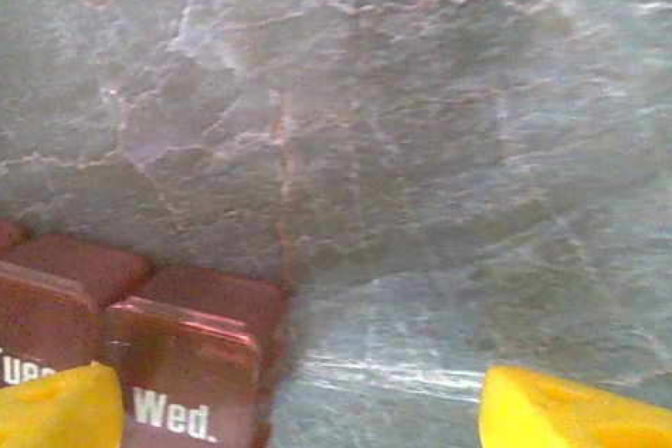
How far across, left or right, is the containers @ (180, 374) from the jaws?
Left: 2.0 cm.
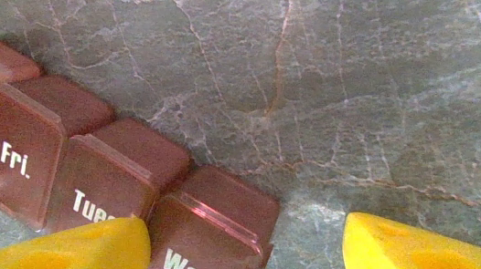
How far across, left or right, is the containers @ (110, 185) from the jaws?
Left: 3.3 cm.
